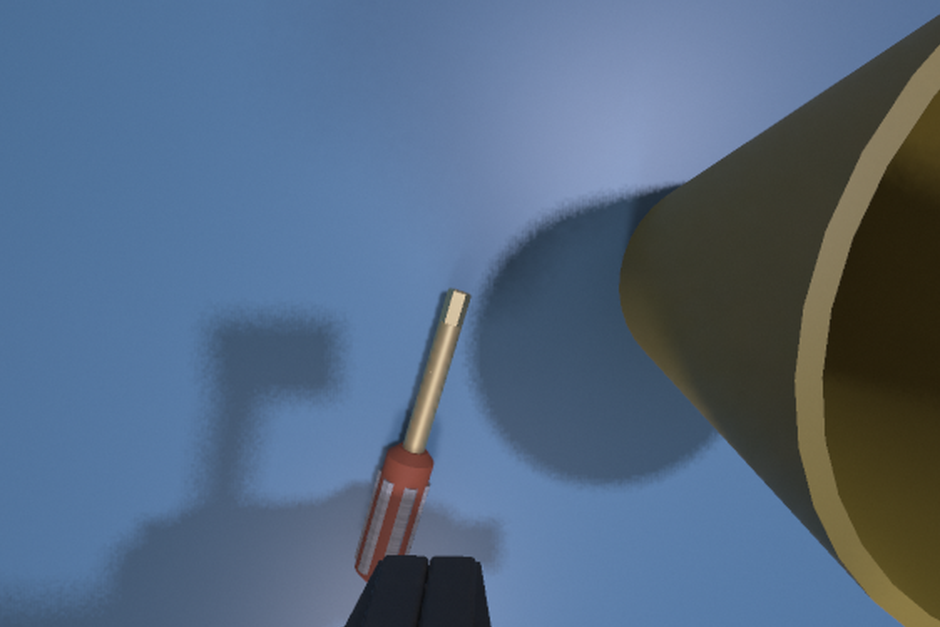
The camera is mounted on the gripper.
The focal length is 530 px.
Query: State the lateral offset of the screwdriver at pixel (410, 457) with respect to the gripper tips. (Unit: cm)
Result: 1.1 cm left
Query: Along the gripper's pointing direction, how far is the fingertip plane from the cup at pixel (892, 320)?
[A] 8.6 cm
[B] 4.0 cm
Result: [B] 4.0 cm
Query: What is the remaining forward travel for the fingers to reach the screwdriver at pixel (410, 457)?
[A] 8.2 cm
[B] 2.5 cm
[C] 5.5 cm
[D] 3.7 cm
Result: [C] 5.5 cm
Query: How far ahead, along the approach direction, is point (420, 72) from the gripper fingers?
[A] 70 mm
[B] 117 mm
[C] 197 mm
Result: [A] 70 mm
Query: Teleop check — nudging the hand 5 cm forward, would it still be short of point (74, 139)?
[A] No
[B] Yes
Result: [B] Yes
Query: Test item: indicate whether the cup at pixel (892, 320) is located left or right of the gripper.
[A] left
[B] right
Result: [B] right
